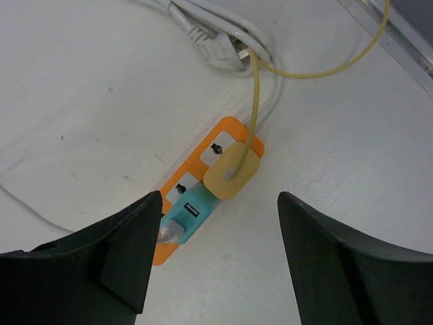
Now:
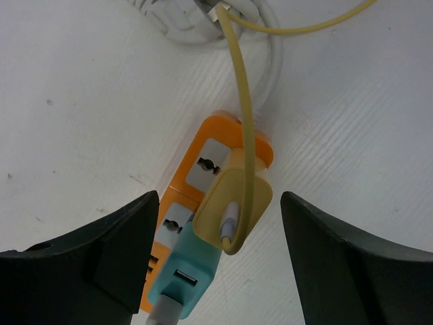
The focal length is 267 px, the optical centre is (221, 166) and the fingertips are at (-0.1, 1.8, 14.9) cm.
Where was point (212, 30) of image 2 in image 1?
[238, 64]
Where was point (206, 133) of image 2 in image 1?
[221, 127]
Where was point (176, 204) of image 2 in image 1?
[188, 173]
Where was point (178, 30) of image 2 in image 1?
[216, 59]
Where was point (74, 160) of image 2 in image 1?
[116, 135]
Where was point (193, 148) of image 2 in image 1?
[210, 136]
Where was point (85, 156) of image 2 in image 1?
[125, 133]
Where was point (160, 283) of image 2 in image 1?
[172, 212]
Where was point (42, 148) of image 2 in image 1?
[94, 121]
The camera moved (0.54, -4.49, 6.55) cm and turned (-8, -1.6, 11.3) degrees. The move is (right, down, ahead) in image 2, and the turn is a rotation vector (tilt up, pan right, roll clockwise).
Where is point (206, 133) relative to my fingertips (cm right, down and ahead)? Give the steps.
Same point in image 1: (221, 127)
Lens distortion: small
With the camera's turn undone = (221, 127) rotated by (8, 1.6, -11.3) degrees = (217, 88)
Shift in y = 88 - 133 = -45 px
Pixels from centre = 88 - 166 = -78 px
Depth = (focal length * move down - pixels from centre * move ahead) / shift = (267 * (-4.49) - (-78) * 6.55) / (-45) = (-1198.83 - (-510.9)) / (-45) = -687.93 / (-45) = 15.3 cm
Right of the camera = (x - centre x) * depth / focal length = (206 - 221) * 15.3 / 267 = -0.9 cm
Down from the camera = (y - centre y) * depth / focal length = (133 - 166) * 15.3 / 267 = -1.9 cm
From the fingertips = (right, down, depth) - fingertips = (-0.9, -1.9, 15.3) - (-0.1, 1.8, 14.9) = (-0.8, -3.7, 0.4) cm
Would the fingertips close on that exact spot? no
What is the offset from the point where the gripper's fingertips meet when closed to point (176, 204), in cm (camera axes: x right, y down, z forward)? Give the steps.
Same point in image 1: (188, 173)
Lens distortion: small
With the camera's turn undone = (188, 173) rotated by (8, 1.6, -11.3) degrees = (194, 141)
Shift in y = 141 - 204 = -63 px
Pixels from centre = 141 - 166 = -25 px
Depth = (focal length * move down - pixels from centre * move ahead) / shift = (267 * (-4.49) - (-25) * 6.55) / (-63) = (-1198.83 - (-163.75)) / (-63) = -1035.08 / (-63) = 16.4 cm
Right of the camera = (x - centre x) * depth / focal length = (176 - 221) * 16.4 / 267 = -2.8 cm
Down from the camera = (y - centre y) * depth / focal length = (204 - 166) * 16.4 / 267 = 2.3 cm
From the fingertips = (right, down, depth) - fingertips = (-2.8, 2.3, 16.4) - (-0.1, 1.8, 14.9) = (-2.7, 0.5, 1.5) cm
Would the fingertips close on that exact spot? maybe
